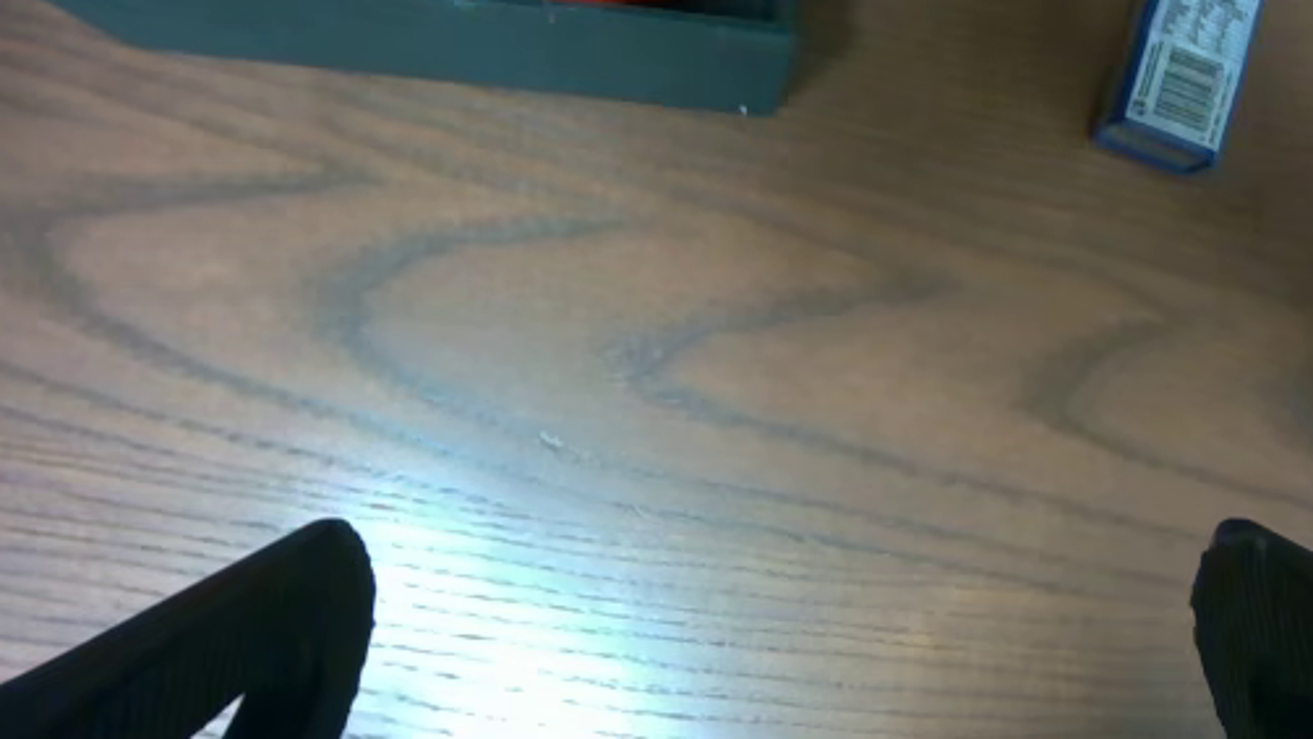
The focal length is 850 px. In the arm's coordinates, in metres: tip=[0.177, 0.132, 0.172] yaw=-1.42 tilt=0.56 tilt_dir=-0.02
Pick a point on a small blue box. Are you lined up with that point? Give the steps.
Small blue box: at (1162, 126)
Spot straight below the gripper: (723, 456)
Error right in the picture ≈ 0.143 m
Error up in the picture ≈ 0.109 m
Picture right, in the arm's axes = (cos(yaw), sin(yaw)) = (cos(-1.42), sin(-1.42)) = (0.150, -0.989)
Picture up, in the arm's axes = (-sin(yaw), cos(yaw)) = (0.989, 0.150)
Move = error right × picture right + error up × picture up = 0.143 × (0.150, -0.989) + 0.109 × (0.989, 0.150) = (0.129, -0.125) m
Target = tip + move = (0.177, 0.132) + (0.129, -0.125) = (0.306, 0.007) m
Distance to move = √(0.129² + (-0.125)²) = 0.180 m
Lined up (within 0.02 m)? 0.180 ≥ 0.02, so no
